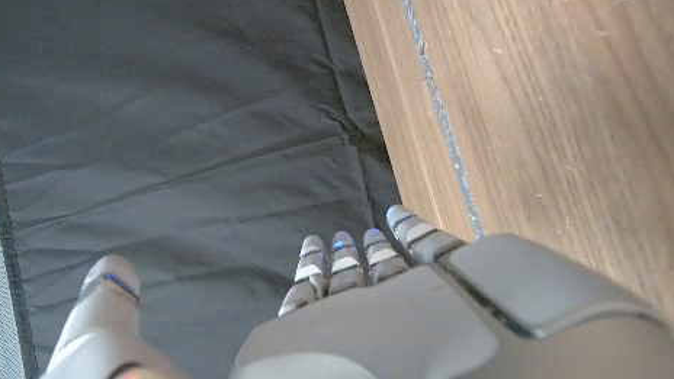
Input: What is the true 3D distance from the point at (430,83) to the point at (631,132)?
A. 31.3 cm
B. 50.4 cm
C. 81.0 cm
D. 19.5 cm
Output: D.
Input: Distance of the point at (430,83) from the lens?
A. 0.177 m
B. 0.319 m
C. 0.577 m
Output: B.
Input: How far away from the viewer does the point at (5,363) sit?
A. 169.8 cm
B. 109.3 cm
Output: B.
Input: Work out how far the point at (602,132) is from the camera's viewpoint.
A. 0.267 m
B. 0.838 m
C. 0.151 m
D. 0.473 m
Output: C.
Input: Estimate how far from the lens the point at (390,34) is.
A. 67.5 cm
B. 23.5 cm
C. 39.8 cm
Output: C.
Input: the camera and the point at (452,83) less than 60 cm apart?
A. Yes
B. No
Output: A.
